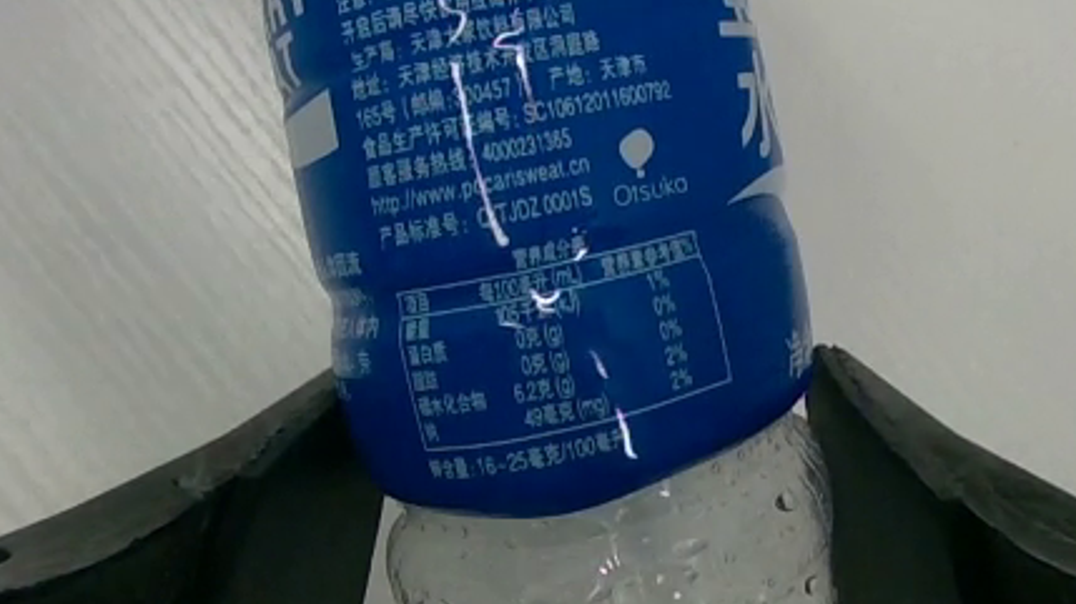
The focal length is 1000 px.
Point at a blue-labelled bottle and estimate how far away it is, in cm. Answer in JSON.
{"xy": [535, 144], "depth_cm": 9.5}
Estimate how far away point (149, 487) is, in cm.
9.5
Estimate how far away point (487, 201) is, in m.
0.10
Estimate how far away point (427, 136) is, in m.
0.10
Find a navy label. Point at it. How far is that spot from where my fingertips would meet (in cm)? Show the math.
Where the fingertips would meet: at (602, 373), depth ~ 14.9 cm
Navy label: at (517, 56), depth ~ 9.5 cm
Forward = object depth - fingertip depth = 9.5 - 14.9 = -5.4 cm
Right of the fingertips ~ -0.6 cm
Down from the fingertips ~ -3.7 cm
Distance = sqrt(forward**2 + right**2 + down**2) = sqrt((-5.4)**2 + (-0.6)**2 + (-3.7)**2) = 6.6 cm
